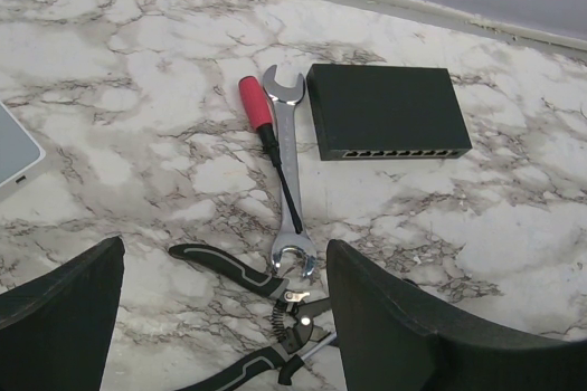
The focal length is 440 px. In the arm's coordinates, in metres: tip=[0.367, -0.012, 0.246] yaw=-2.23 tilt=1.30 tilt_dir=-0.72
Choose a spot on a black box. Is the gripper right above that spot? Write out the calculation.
Black box: pixel (372, 111)
Where the gripper would land: (182, 331)
Offset right in the picture ~ 0.177 m
Offset up in the picture ~ 0.212 m
Picture right, in the arm's axes = (cos(yaw), sin(yaw)) = (cos(-2.23), sin(-2.23)) = (-0.612, -0.790)
Picture up, in the arm's axes = (-sin(yaw), cos(yaw)) = (0.790, -0.612)
Move = offset right * picture right + offset up * picture up = 0.177 * (-0.612, -0.790) + 0.212 * (0.790, -0.612) = (0.059, -0.270) m
New position = tip + move = (0.367, -0.012) + (0.059, -0.270) = (0.426, -0.282) m
Distance to move = sqrt(0.059**2 + (-0.270)**2) = 0.276 m
Lined up (within 0.02 m)? 0.276 >= 0.02, so no
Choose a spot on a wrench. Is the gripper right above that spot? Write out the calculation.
Wrench: pixel (289, 241)
Where the gripper would land: (182, 331)
Offset right in the picture ~ 0.090 m
Offset up in the picture ~ 0.077 m
Picture right, in the arm's axes = (cos(yaw), sin(yaw)) = (cos(-2.23), sin(-2.23)) = (-0.612, -0.790)
Picture up, in the arm's axes = (-sin(yaw), cos(yaw)) = (0.790, -0.612)
Move = offset right * picture right + offset up * picture up = 0.090 * (-0.612, -0.790) + 0.077 * (0.790, -0.612) = (0.006, -0.118) m
New position = tip + move = (0.367, -0.012) + (0.006, -0.118) = (0.373, -0.130) m
Distance to move = sqrt(0.006**2 + (-0.118)**2) = 0.118 m
Lined up (within 0.02 m)? 0.118 >= 0.02, so no
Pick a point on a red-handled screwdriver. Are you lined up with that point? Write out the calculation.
Red-handled screwdriver: pixel (254, 96)
Where the gripper would land: (182, 331)
Offset right in the picture ~ 0.058 m
Offset up in the picture ~ 0.221 m
Picture right, in the arm's axes = (cos(yaw), sin(yaw)) = (cos(-2.23), sin(-2.23)) = (-0.612, -0.790)
Picture up, in the arm's axes = (-sin(yaw), cos(yaw)) = (0.790, -0.612)
Move = offset right * picture right + offset up * picture up = 0.058 * (-0.612, -0.790) + 0.221 * (0.790, -0.612) = (0.139, -0.181) m
New position = tip + move = (0.367, -0.012) + (0.139, -0.181) = (0.506, -0.193) m
Distance to move = sqrt(0.139**2 + (-0.181)**2) = 0.228 m
Lined up (within 0.02 m)? 0.228 >= 0.02, so no
